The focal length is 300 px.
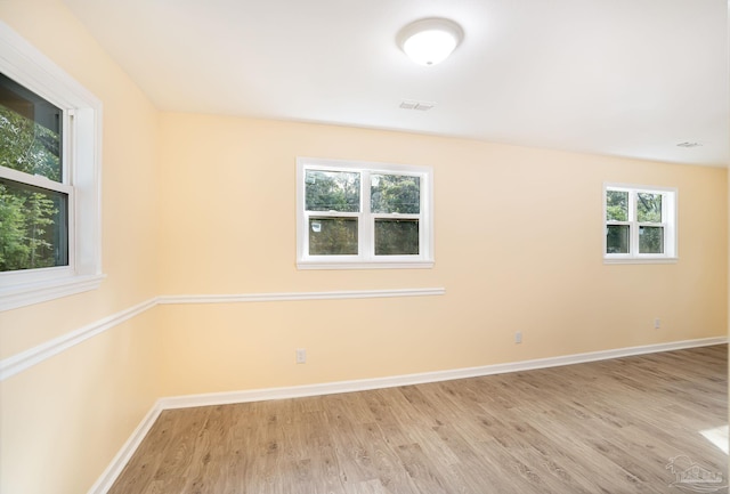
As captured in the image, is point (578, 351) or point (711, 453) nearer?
point (711, 453)

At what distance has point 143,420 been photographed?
222cm

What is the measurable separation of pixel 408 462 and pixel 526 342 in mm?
2190

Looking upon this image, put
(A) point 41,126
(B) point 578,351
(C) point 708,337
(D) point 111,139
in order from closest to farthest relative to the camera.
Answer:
1. (A) point 41,126
2. (D) point 111,139
3. (B) point 578,351
4. (C) point 708,337

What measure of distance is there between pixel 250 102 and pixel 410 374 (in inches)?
114

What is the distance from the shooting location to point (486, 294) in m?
3.31

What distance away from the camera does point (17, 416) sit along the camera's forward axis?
1.14 meters

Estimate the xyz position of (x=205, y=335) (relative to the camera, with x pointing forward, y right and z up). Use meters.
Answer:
(2.63, -1.39, -0.78)

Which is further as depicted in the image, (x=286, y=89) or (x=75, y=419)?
(x=286, y=89)

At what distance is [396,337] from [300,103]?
2315mm

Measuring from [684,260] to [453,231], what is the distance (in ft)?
12.1

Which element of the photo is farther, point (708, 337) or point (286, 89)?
point (708, 337)

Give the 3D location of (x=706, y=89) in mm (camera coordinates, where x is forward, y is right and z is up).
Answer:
(2193, 2495, 1150)

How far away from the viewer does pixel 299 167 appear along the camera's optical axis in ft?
9.17

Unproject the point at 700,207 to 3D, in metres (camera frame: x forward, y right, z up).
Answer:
(4.29, 4.79, 0.57)

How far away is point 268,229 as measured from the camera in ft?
9.01

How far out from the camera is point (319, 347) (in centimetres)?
284

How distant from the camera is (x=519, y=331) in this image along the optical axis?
3412 millimetres

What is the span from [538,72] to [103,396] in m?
3.32

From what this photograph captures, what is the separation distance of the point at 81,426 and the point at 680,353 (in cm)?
611

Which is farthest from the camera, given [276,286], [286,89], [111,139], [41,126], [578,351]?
[578,351]

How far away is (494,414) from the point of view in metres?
2.49

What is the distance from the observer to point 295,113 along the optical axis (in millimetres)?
2604
